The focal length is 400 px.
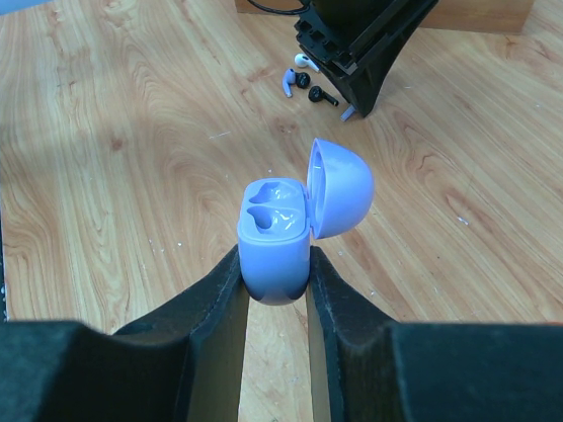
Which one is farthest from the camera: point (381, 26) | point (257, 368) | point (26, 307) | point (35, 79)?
point (35, 79)

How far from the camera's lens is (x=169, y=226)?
0.338 m

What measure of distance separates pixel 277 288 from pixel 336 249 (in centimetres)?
20.4

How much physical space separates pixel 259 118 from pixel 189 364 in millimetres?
357

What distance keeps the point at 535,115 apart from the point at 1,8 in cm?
72.7

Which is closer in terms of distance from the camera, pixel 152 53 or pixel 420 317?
pixel 420 317

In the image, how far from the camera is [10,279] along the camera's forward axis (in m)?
0.325

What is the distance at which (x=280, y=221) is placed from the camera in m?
0.113

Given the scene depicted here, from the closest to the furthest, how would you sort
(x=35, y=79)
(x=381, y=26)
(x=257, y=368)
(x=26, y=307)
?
1. (x=257, y=368)
2. (x=381, y=26)
3. (x=26, y=307)
4. (x=35, y=79)

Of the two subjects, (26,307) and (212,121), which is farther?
(212,121)

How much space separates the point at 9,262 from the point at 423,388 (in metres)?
0.386

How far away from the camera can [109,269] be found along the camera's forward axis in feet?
1.051

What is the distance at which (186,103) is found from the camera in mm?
423

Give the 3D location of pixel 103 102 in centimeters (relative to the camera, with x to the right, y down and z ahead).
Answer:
(-19.6, -12.0, 43.7)

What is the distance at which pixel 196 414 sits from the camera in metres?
0.068

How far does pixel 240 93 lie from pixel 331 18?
156mm

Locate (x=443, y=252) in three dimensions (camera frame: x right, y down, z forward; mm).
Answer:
(124, 32, 298)

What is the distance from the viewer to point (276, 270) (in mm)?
107

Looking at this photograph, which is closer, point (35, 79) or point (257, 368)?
point (257, 368)

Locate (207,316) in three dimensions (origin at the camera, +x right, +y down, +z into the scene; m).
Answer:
(-0.016, 0.022, 0.084)

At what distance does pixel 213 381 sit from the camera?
80mm

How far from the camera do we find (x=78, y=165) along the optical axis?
388 mm

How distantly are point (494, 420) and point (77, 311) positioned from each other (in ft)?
1.079
